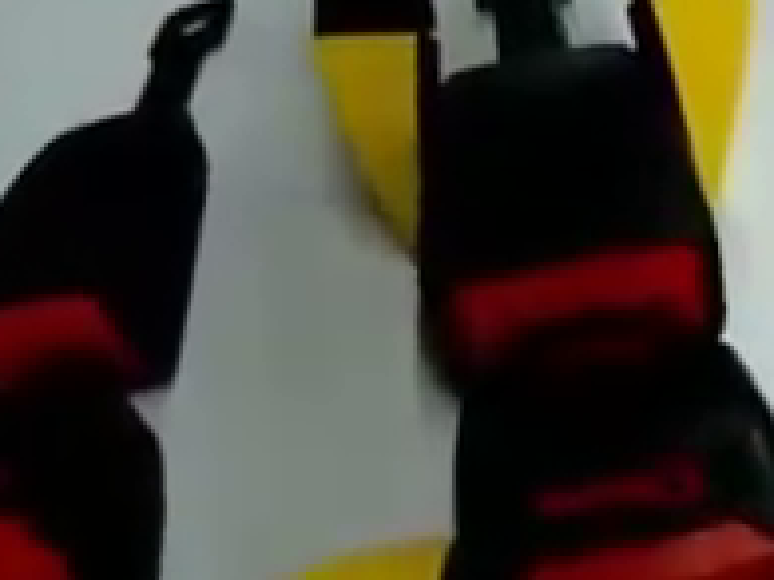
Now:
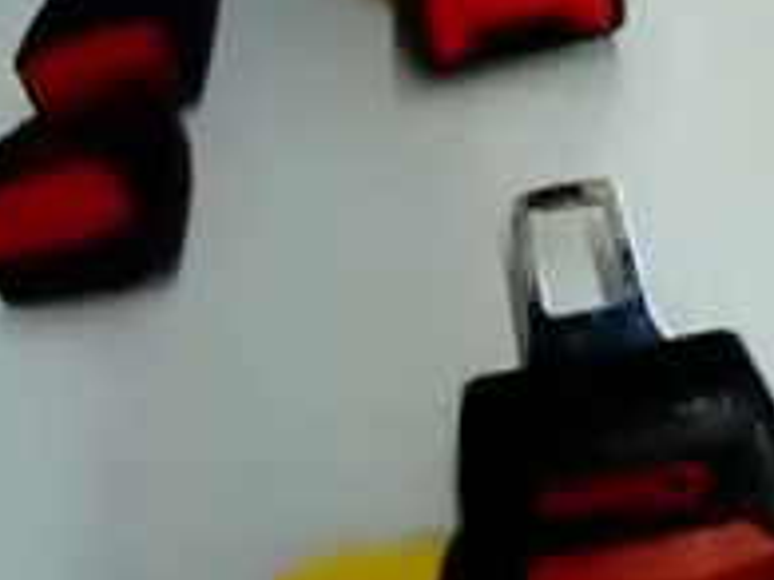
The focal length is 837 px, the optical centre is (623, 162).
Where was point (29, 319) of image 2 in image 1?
out of view
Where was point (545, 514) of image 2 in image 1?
on the gripper
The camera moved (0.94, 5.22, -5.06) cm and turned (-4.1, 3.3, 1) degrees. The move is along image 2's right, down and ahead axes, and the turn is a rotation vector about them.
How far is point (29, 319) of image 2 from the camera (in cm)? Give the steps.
Match in image 1: out of view, so can't triangulate
Estimated depth ≈ 15.8 cm
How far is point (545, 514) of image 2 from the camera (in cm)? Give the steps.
Match in image 1: it moves with the camera, so can't triangulate
Estimated depth ≈ 10.2 cm
